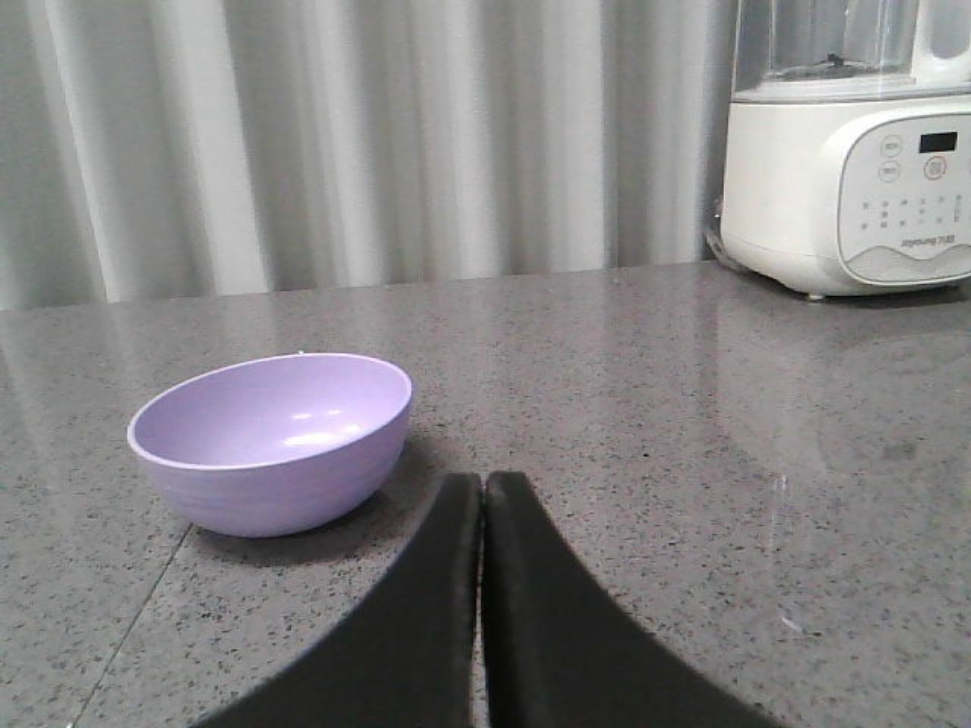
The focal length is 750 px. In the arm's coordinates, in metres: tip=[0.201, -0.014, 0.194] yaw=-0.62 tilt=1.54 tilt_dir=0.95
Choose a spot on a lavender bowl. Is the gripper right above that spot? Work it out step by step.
Lavender bowl: at (264, 446)
Going straight down, the gripper lands: below the image
Offset right in the image: about -0.128 m
Offset up in the image: about 0.266 m
Image right, in the arm's axes = (cos(yaw), sin(yaw)) = (cos(-0.62), sin(-0.62)) = (0.814, -0.581)
Image up, in the arm's axes = (-sin(yaw), cos(yaw)) = (0.581, 0.814)
Move = offset right * image right + offset up * image up = -0.128 * (0.814, -0.581) + 0.266 * (0.581, 0.814) = (0.050, 0.291) m
Target = tip + move = (0.201, -0.014) + (0.050, 0.291) = (0.251, 0.277) m
Length of the move = sqrt(0.050^2 + 0.291^2) = 0.295 m
Lined up (within 0.02 m)? 0.295 >= 0.02, so no
